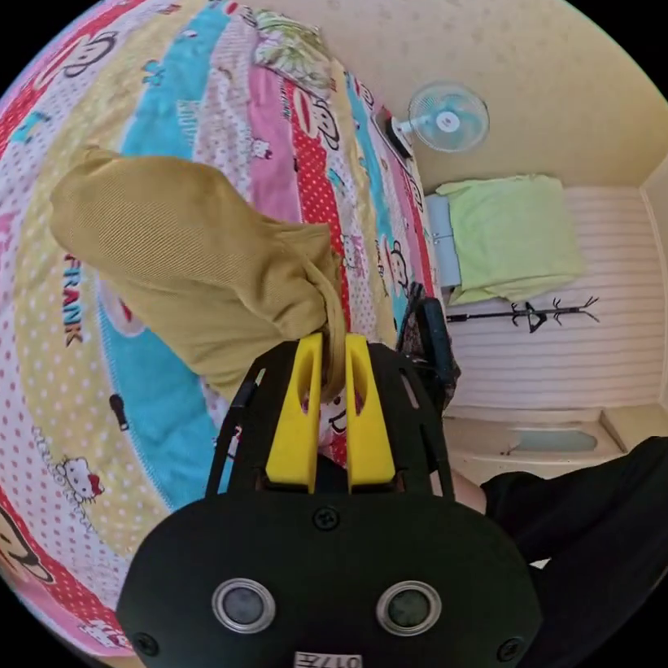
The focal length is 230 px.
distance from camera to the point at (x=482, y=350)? 178.6 cm
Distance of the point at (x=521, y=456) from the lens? 106.9 cm
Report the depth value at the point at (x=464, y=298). 160.6 cm
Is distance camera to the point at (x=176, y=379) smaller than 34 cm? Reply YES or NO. YES
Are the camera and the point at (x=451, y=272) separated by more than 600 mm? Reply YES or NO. YES
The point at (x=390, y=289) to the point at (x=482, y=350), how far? 172.0 cm
